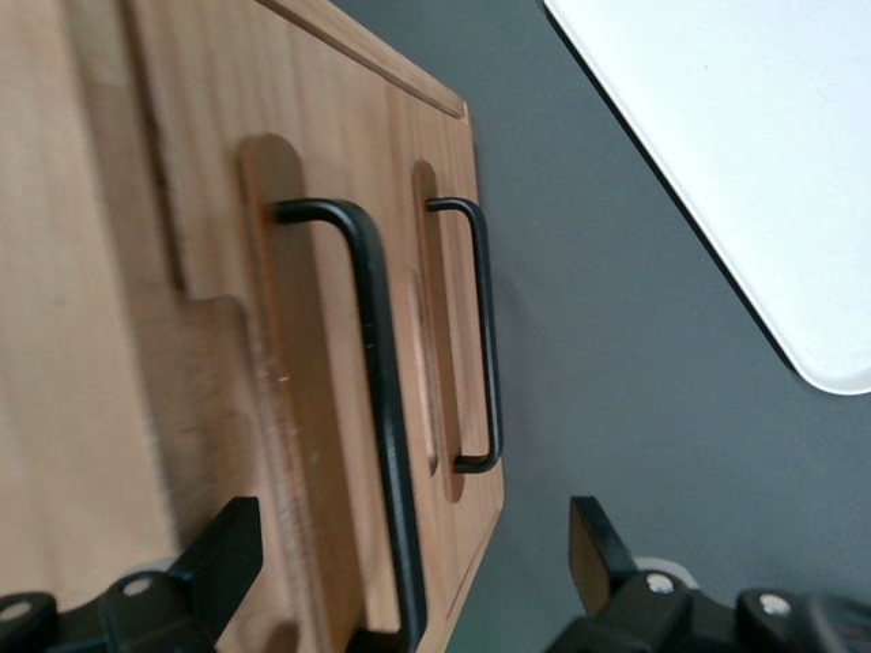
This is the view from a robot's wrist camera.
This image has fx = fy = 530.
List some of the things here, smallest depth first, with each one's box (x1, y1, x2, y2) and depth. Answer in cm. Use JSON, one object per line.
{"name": "wooden cabinet", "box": [0, 0, 502, 652], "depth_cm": 12.5}
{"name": "white board", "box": [544, 0, 871, 395], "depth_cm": 35.4}

